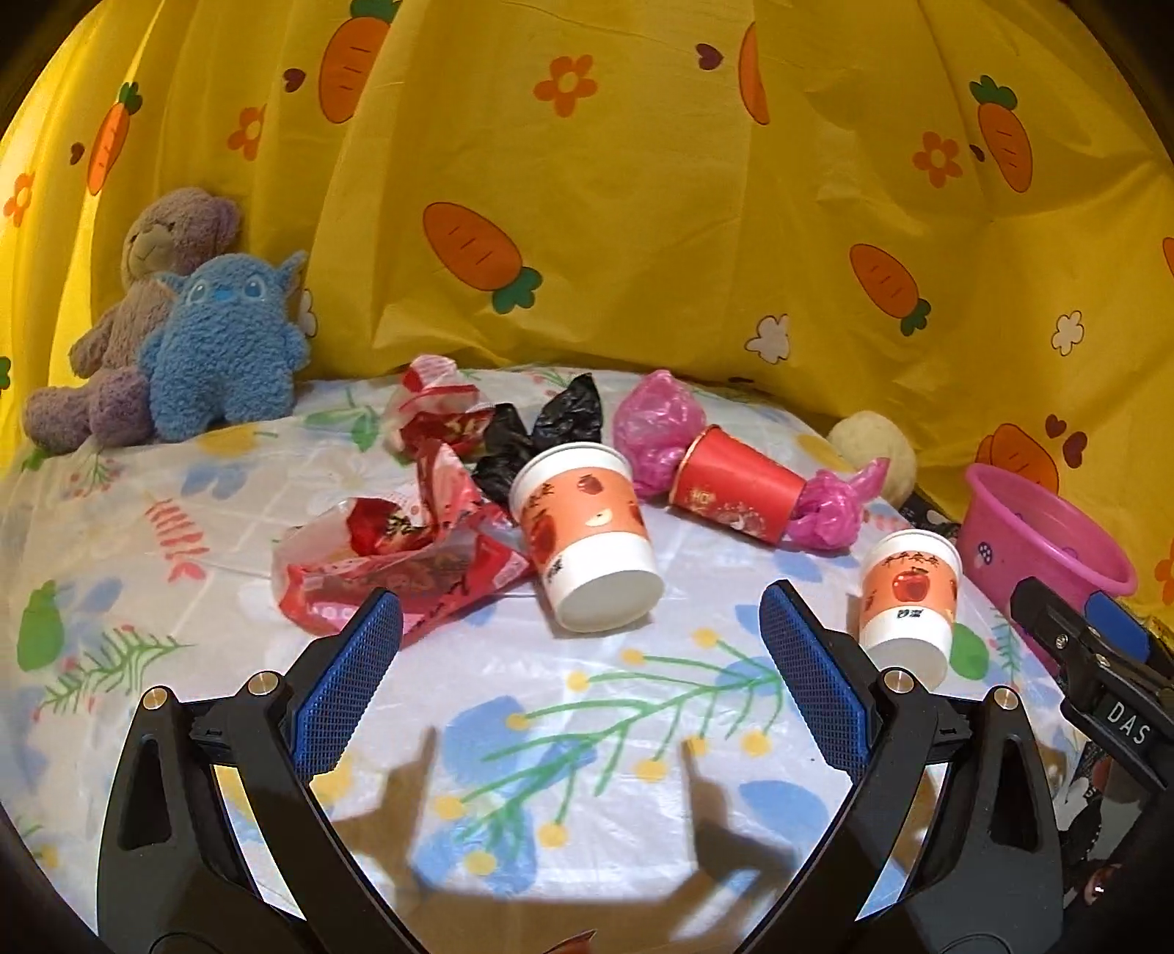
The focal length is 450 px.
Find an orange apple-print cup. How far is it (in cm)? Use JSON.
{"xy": [572, 501], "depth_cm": 21.5}
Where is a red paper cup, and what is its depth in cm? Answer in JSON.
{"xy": [723, 481], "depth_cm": 29.2}
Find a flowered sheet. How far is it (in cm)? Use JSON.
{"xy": [527, 787], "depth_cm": 13.8}
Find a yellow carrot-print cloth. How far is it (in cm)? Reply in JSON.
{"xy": [910, 210], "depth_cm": 41.8}
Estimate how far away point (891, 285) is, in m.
0.485
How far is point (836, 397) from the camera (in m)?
0.542
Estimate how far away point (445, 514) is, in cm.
20.6
